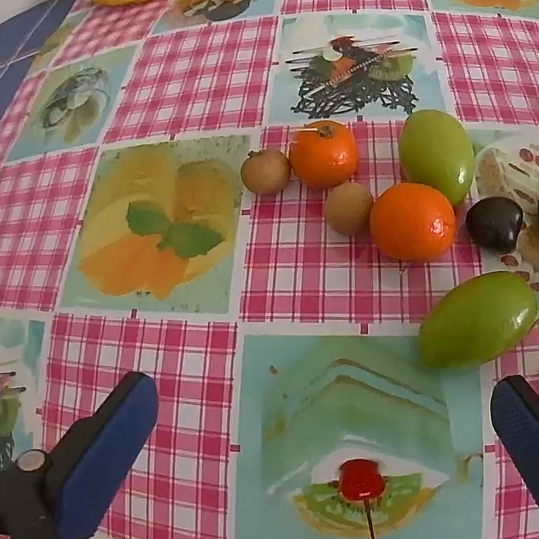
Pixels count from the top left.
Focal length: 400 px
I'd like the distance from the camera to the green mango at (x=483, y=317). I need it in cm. The depth is 15.5 cm.
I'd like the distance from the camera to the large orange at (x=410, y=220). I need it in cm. The depth is 17.1 cm.
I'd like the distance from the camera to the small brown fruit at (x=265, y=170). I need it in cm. The depth is 20.3 cm.
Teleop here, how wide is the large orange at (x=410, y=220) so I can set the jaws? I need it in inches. My estimate is 1.5 in.
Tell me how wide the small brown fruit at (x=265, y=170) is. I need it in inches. That'd be about 1.1 in.
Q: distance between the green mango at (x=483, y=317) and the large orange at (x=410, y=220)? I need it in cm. Close to 5.2 cm.
